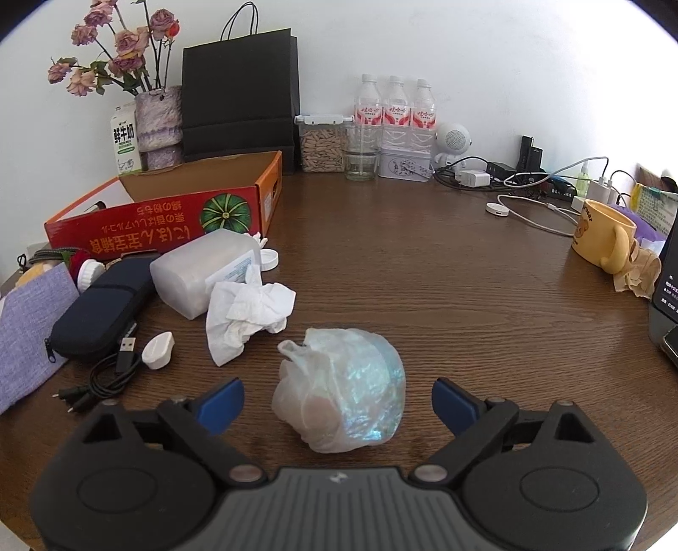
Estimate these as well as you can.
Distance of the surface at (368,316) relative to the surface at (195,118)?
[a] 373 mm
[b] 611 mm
[b]
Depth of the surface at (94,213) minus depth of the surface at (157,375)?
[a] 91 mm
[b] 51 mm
[a]
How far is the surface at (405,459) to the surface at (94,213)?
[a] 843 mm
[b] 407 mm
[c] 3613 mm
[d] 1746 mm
[b]
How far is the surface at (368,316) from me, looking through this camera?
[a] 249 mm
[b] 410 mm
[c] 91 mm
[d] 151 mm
[a]
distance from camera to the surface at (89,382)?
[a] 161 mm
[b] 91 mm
[a]
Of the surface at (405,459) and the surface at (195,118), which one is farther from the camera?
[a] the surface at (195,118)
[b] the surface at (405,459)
[a]
